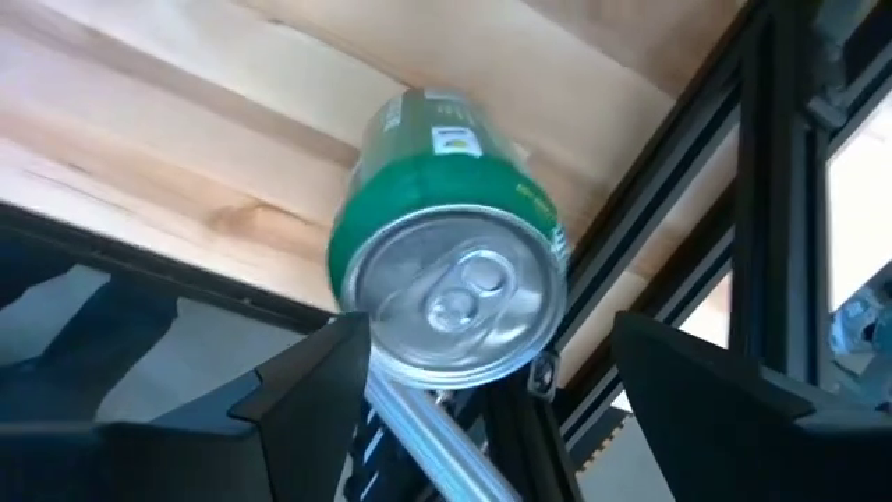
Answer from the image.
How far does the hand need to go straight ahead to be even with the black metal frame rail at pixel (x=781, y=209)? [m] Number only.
0.043
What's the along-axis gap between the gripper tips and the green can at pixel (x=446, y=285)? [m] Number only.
0.006
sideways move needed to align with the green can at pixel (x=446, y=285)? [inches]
left 0.5
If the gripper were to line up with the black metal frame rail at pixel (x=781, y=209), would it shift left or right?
right
